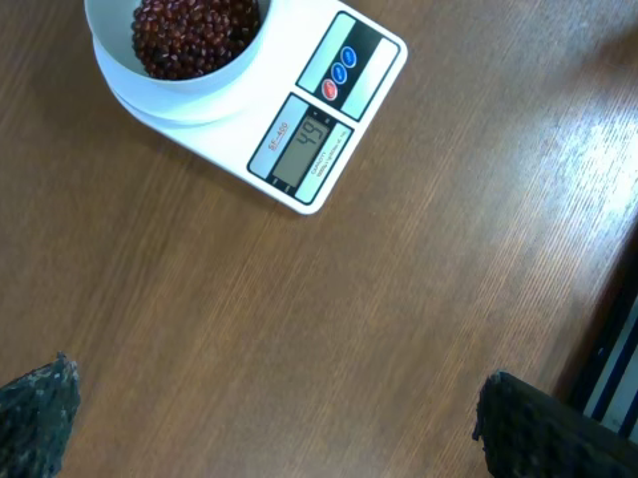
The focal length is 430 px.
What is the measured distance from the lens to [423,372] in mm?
329

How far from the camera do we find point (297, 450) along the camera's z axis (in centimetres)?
32.2

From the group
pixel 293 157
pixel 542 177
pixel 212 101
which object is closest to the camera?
pixel 212 101

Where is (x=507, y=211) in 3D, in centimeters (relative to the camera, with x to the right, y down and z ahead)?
(14.2, -2.1, 34.0)

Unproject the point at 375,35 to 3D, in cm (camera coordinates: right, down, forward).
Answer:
(4.2, -15.4, 33.0)

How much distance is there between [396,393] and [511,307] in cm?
10.7

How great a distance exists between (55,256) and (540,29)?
426 millimetres

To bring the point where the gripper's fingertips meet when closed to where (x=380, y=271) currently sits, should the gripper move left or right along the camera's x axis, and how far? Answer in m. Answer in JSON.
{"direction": "right", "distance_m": 0.055}

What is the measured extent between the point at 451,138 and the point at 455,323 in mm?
142

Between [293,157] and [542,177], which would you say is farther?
[542,177]

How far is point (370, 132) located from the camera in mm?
342

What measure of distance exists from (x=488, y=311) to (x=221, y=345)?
8.03 inches

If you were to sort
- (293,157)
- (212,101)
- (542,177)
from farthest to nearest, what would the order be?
(542,177)
(293,157)
(212,101)

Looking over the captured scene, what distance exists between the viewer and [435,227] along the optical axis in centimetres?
33.8

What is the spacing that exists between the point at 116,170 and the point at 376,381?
263 millimetres

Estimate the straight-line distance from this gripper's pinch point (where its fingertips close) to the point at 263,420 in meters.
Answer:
0.253

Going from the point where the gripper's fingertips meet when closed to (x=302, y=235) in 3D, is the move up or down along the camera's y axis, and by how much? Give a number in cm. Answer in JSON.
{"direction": "up", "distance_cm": 3.7}

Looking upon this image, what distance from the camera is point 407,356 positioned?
33.0cm

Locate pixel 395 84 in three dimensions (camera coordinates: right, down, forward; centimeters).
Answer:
(6.0, -12.2, 34.6)

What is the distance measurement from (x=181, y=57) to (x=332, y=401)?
0.271 metres

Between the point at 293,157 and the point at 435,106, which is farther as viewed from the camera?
the point at 435,106

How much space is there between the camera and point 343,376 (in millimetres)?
328

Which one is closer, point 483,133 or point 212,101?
point 212,101

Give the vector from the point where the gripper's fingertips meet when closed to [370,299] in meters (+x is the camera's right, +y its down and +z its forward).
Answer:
(0.047, 0.012, 0.238)

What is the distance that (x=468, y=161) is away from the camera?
0.342m

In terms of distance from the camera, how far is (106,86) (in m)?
0.343

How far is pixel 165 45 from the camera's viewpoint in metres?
0.291
